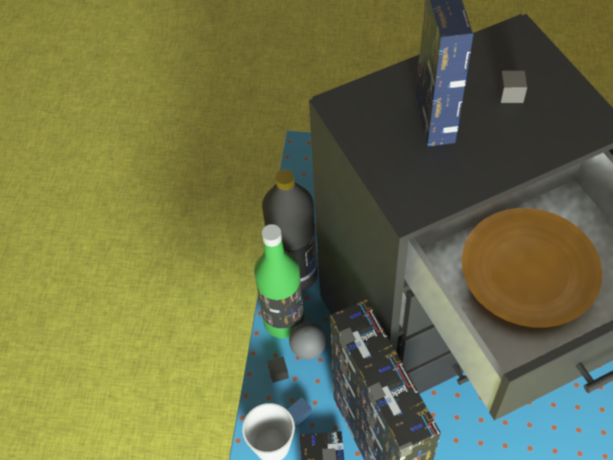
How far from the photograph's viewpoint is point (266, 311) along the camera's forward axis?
1503 mm

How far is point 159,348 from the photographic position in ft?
7.385

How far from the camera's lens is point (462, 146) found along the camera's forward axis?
1.102 meters

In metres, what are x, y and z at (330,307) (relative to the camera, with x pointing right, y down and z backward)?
(0.044, 0.141, -1.570)

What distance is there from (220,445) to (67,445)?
380 mm

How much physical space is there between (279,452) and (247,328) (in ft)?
2.949

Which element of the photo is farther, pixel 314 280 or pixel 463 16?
pixel 314 280

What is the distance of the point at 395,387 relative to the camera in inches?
46.03

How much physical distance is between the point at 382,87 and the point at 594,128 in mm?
283

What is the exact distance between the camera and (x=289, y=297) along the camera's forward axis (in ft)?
4.759

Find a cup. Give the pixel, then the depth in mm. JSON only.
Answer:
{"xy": [269, 431], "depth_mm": 1474}

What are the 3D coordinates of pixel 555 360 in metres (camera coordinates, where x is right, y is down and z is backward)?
(0.278, 0.146, -0.954)

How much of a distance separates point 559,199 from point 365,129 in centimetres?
30.7

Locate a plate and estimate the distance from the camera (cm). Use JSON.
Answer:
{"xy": [532, 267], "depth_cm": 114.6}

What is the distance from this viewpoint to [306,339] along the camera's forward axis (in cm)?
149.9

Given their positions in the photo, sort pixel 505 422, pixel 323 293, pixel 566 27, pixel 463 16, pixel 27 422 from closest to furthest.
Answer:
pixel 463 16 → pixel 505 422 → pixel 323 293 → pixel 27 422 → pixel 566 27

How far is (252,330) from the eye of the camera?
1.584 meters

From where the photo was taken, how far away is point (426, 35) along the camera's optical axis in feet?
3.354

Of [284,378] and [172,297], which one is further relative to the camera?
[172,297]
